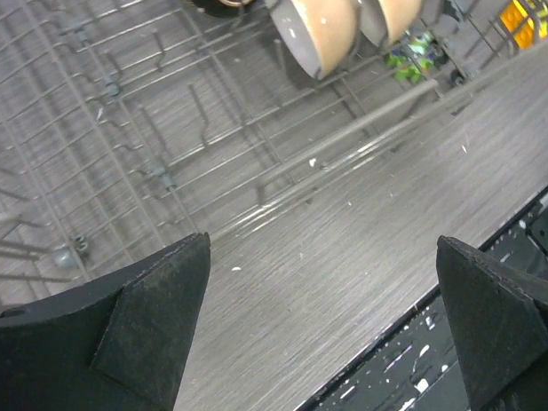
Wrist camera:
Current distance from fingertips to the cream bowl at pixel (311, 9)? No need to be exact. Reply in plain English.
About 257 millimetres from the cream bowl at pixel (311, 9).
